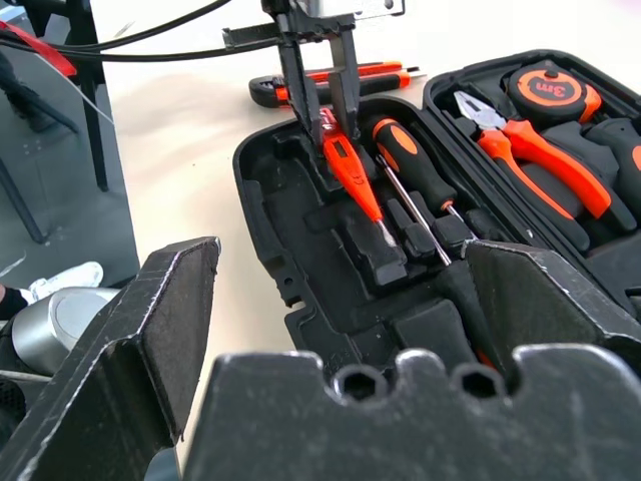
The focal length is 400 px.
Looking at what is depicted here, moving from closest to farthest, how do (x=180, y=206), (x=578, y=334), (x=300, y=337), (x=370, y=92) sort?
(x=578, y=334), (x=300, y=337), (x=180, y=206), (x=370, y=92)

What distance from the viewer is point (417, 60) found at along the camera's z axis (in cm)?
37.6

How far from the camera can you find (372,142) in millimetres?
291

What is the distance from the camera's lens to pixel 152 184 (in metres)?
0.298

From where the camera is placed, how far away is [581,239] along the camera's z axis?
0.736 feet

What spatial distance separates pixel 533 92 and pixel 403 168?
4.85 inches

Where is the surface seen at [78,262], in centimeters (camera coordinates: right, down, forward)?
(-72.0, 7.8, 118.8)

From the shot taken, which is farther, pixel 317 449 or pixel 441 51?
pixel 441 51

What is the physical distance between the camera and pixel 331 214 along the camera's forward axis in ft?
0.868

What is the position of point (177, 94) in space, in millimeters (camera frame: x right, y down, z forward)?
(-128, -129, 362)

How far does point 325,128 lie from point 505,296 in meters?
0.203

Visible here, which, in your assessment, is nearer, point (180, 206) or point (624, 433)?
point (624, 433)

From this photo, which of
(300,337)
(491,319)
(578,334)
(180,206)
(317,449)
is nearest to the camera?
(317,449)

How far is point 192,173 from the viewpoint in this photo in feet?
0.994

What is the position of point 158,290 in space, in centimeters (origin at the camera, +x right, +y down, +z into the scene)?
(-2.6, 0.9, 6.6)

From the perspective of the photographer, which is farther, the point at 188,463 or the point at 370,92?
the point at 370,92

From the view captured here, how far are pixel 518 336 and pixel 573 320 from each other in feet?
0.055

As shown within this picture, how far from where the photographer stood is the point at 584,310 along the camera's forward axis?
0.201 ft

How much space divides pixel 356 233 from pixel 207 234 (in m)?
0.102

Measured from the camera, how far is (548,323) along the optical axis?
2.70 inches

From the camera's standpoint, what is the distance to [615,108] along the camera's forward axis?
0.290m

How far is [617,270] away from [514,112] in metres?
0.137

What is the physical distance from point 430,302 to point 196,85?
0.950 feet
